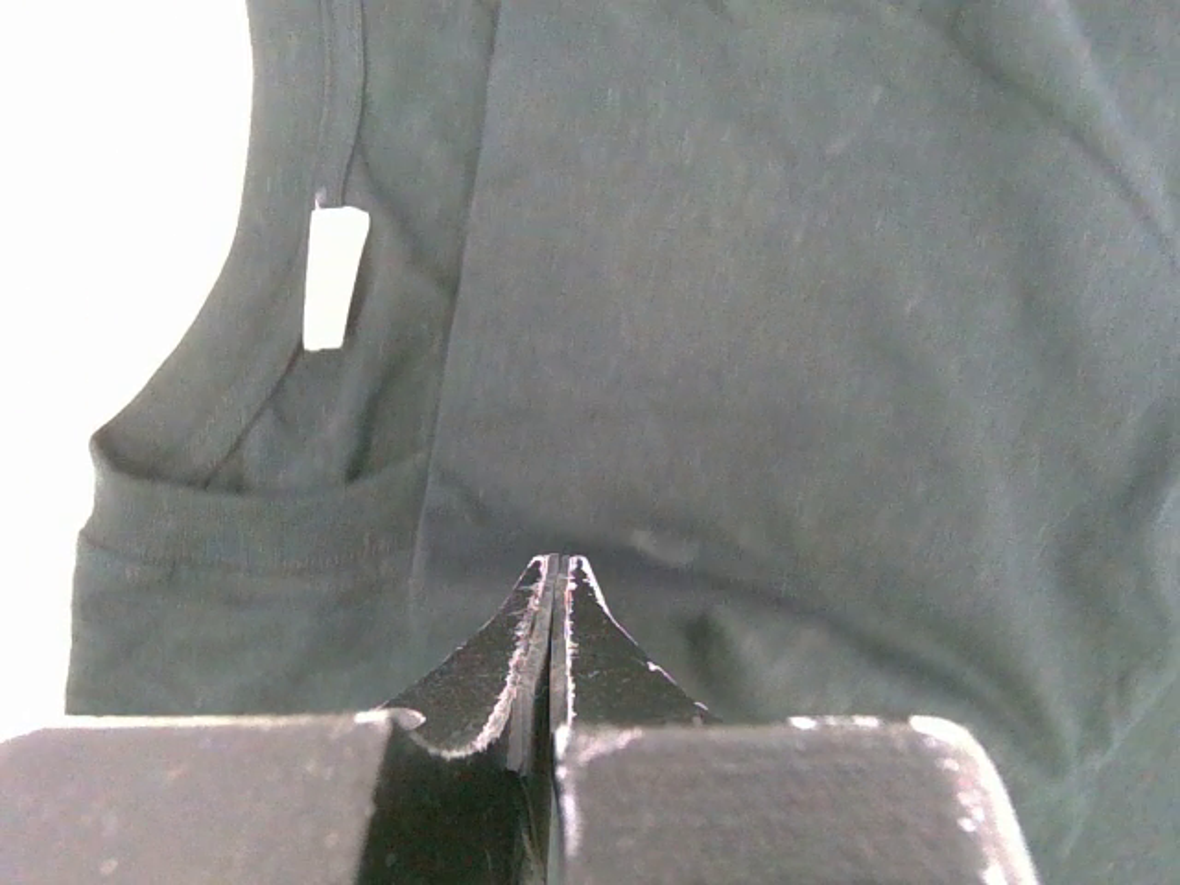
Query: Looking at the white tag near <338, 229>, how wide is it?
Result: I'd put it at 1.2 centimetres.
Query: Judging from the image, how far is the black t-shirt near <771, 308> from the white tag near <338, 229>?
Result: Around 10.9 centimetres, point to point.
Query: What is the maximum extent of the white tag near <338, 229>?
Result: around 3.5 centimetres
